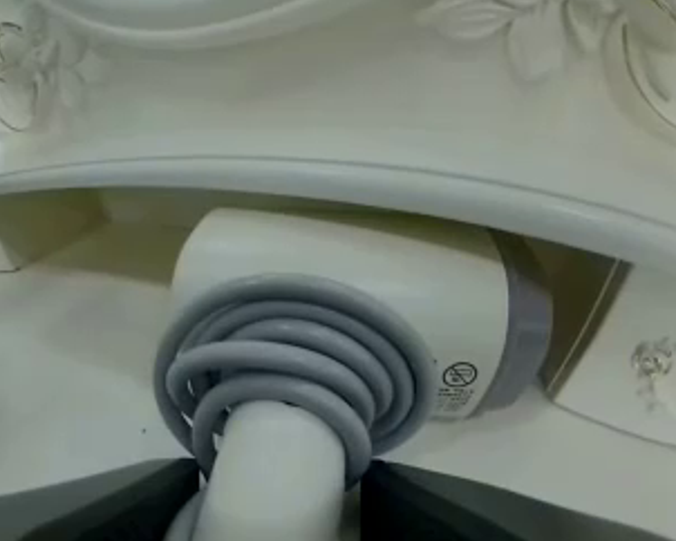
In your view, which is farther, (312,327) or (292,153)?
(292,153)

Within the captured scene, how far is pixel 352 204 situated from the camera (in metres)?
0.117

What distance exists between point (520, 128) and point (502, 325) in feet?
0.427

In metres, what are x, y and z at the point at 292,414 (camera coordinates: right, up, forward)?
(-0.010, -0.034, 0.074)

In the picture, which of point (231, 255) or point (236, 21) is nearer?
point (231, 255)

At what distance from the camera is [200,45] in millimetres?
194

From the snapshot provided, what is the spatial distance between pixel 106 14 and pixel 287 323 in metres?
0.282

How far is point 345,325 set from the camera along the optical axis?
82 mm

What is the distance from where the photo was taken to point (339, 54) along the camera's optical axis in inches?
7.21

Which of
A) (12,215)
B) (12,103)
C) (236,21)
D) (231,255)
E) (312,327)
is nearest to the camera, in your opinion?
(312,327)

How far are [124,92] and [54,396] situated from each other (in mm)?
235

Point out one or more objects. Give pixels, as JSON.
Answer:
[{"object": "grey cord", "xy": [294, 356]}]

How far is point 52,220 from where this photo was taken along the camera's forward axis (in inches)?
9.67

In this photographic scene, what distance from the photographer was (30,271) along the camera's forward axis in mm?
225

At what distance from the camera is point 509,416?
0.446 ft

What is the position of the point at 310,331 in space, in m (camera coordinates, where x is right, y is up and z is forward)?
(-0.007, -0.015, 0.080)

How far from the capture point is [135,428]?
120mm

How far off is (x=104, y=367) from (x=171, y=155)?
11.5 centimetres
